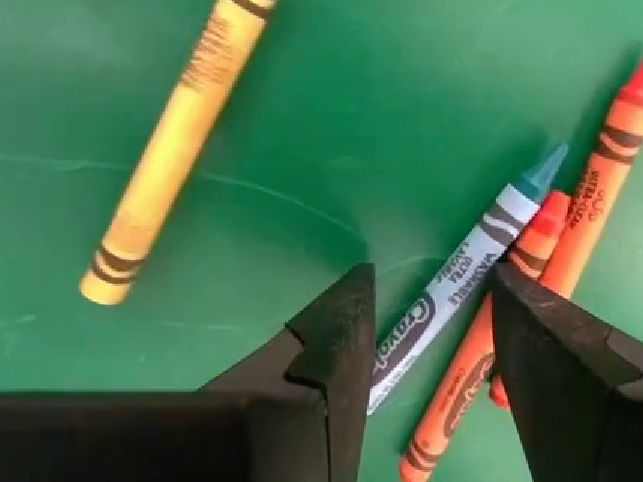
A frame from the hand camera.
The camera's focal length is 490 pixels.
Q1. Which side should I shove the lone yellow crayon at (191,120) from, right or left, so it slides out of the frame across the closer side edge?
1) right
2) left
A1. 1

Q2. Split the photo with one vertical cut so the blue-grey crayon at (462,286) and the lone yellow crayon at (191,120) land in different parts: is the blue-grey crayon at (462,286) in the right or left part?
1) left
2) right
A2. 2

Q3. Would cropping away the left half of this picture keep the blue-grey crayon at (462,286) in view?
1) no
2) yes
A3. 2

